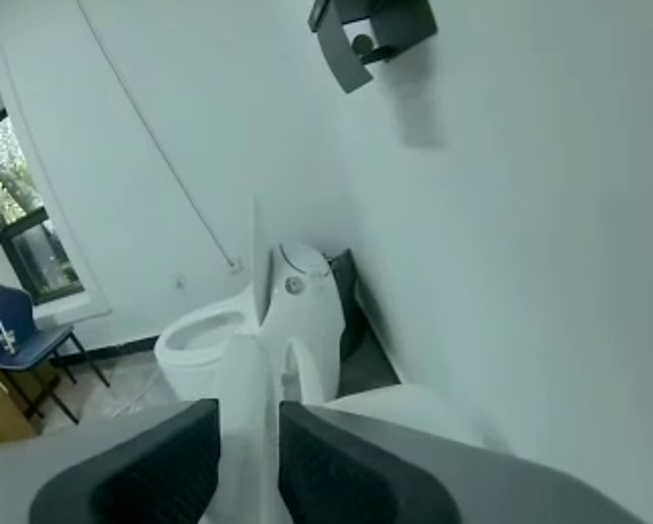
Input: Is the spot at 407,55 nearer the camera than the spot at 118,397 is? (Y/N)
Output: Y
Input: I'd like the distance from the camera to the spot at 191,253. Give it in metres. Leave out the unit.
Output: 1.52
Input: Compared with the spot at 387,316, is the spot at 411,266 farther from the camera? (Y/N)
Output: N
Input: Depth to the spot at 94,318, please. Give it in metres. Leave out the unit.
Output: 1.54
